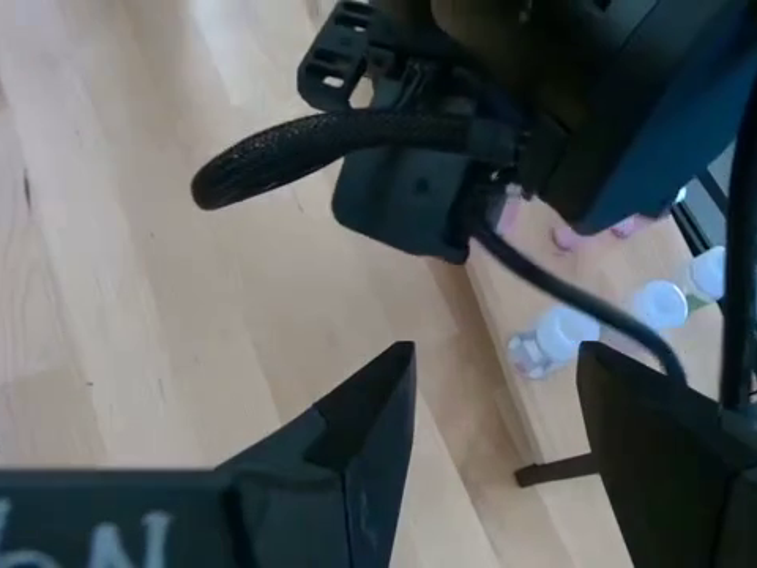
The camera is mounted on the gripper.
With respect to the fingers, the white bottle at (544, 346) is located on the right.
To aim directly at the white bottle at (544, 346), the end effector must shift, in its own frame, down.
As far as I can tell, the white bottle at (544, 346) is 298 mm from the camera.
